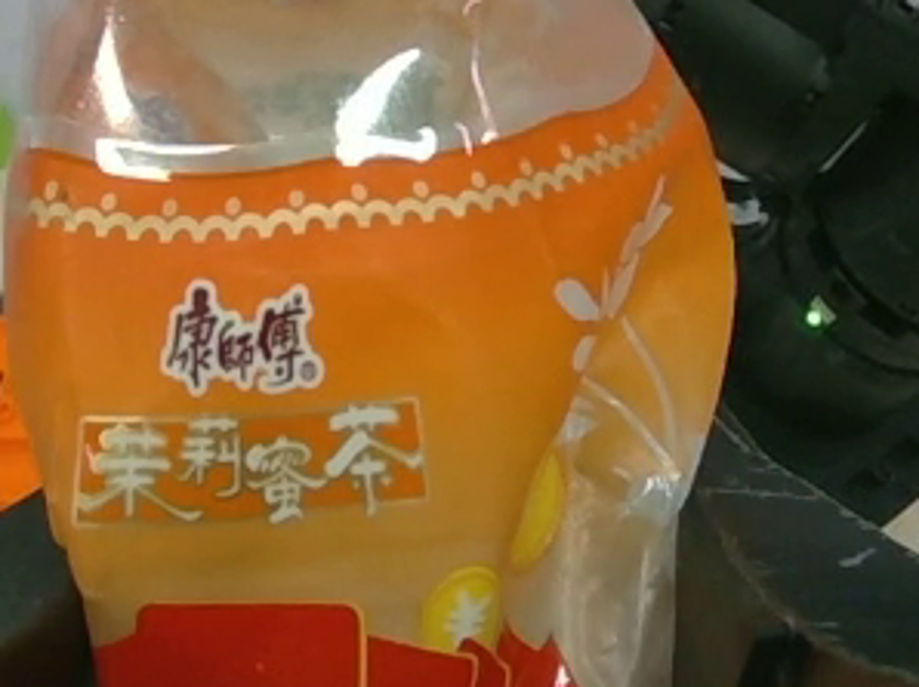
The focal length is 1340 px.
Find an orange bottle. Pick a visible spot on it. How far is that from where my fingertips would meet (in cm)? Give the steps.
Where the fingertips would meet: pixel (422, 365), depth ≈ 14.9 cm
Orange bottle: pixel (368, 220), depth ≈ 8.5 cm
Ahead = object depth − fingertip depth = 8.5 − 14.9 = -6.4 cm
Right of the fingertips ≈ -0.3 cm
Down from the fingertips ≈ -1.7 cm
Straight-line distance = √(ahead² + right² + down²) = √((-6.4)² + (-0.3)² + (-1.7)²) = 6.6 cm
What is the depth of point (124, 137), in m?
0.087
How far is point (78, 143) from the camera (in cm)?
8.8
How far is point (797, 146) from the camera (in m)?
0.291
